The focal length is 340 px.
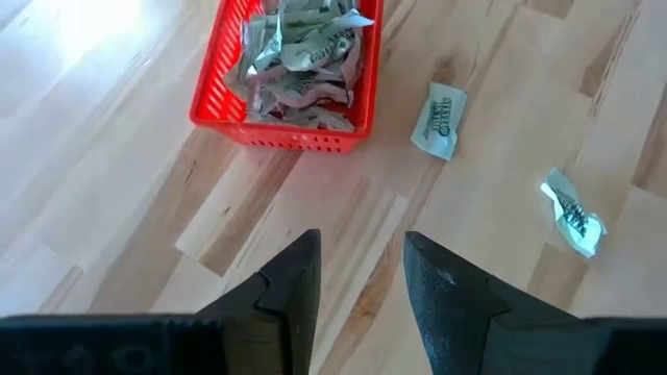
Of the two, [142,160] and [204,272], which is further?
[142,160]

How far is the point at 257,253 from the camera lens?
23.6 cm

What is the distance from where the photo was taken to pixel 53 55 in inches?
11.64

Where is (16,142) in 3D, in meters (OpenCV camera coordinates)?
(-0.260, -0.039, 0.271)

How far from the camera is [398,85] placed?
27.2 centimetres

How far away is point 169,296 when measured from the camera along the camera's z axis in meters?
0.23

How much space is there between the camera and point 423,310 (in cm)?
8.8

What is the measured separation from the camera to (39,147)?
0.27 metres

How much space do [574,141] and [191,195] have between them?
0.954 ft

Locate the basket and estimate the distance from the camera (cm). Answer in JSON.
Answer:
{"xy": [287, 78], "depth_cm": 24.6}

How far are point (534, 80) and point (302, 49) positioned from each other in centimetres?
18.5

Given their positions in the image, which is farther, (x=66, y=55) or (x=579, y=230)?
(x=66, y=55)

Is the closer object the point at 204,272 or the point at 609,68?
the point at 204,272

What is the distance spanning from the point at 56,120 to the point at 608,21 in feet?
1.54

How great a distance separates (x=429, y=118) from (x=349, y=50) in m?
0.08

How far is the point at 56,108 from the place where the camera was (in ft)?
0.92

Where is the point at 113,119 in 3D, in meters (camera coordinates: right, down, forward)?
(-0.183, -0.058, 0.274)

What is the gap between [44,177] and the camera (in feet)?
0.85
